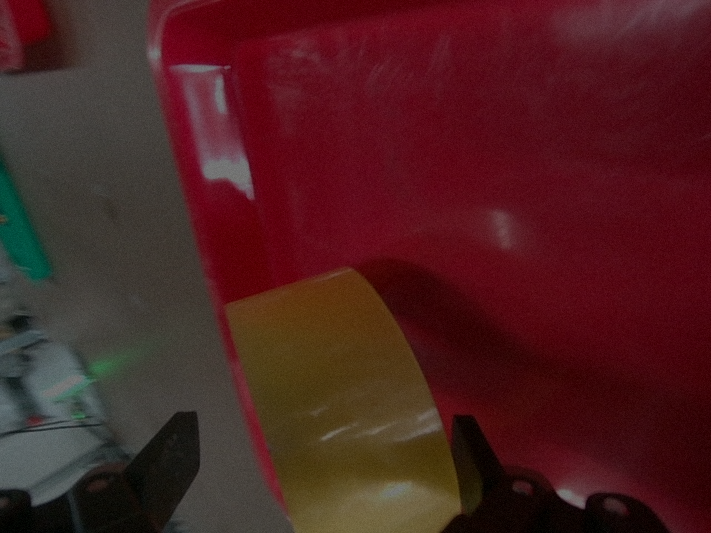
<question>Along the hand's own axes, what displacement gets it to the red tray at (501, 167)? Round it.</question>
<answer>Shift 2 inches right, 4 inches up and 1 inch back.</answer>
